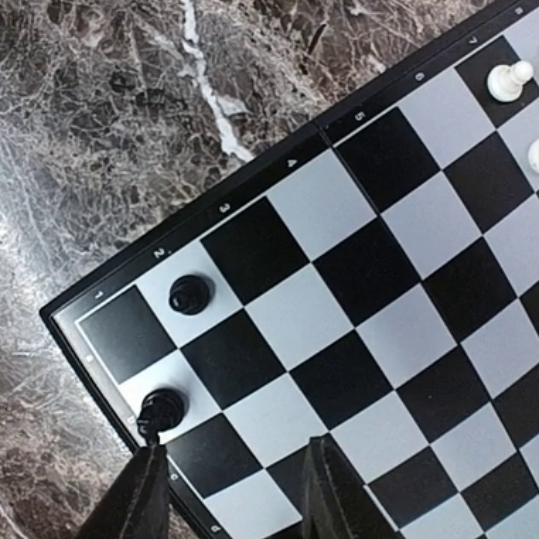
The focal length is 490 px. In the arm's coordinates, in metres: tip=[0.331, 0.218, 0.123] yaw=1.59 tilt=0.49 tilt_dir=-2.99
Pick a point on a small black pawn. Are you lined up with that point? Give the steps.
Small black pawn: at (193, 292)
Spot straight below the gripper: (253, 362)
Gap right in the image: about -0.021 m
Gap up in the image: about 0.029 m
Image right, in the arm's axes = (cos(yaw), sin(yaw)) = (cos(1.59), sin(1.59)) = (-0.019, 1.000)
Image up, in the arm's axes = (-sin(yaw), cos(yaw)) = (-1.000, -0.019)
Move = gap right * image right + gap up * image up = -0.021 * (-0.019, 1.000) + 0.029 * (-1.000, -0.019) = (-0.029, -0.022) m
Target = tip + move = (0.331, 0.218) + (-0.029, -0.022) = (0.302, 0.196) m
Distance to move = sqrt((-0.029)^2 + (-0.022)^2) = 0.036 m
Lined up (within 0.02 m)? 0.036 >= 0.02, so no
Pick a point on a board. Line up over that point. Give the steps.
Board: at (412, 306)
Spot straight below the gripper: (253, 362)
Gap right in the image: about 0.063 m
Gap up in the image: about 0.022 m
Image right, in the arm's axes = (cos(yaw), sin(yaw)) = (cos(1.59), sin(1.59)) = (-0.019, 1.000)
Image up, in the arm's axes = (-sin(yaw), cos(yaw)) = (-1.000, -0.019)
Move = gap right * image right + gap up * image up = 0.063 * (-0.019, 1.000) + 0.022 * (-1.000, -0.019) = (-0.023, 0.063) m
Target = tip + move = (0.331, 0.218) + (-0.023, 0.063) = (0.308, 0.281) m
Distance to move = sqrt((-0.023)^2 + 0.063^2) = 0.067 m
Lined up before moving (within 0.02 m)? 0.067 >= 0.02, so no
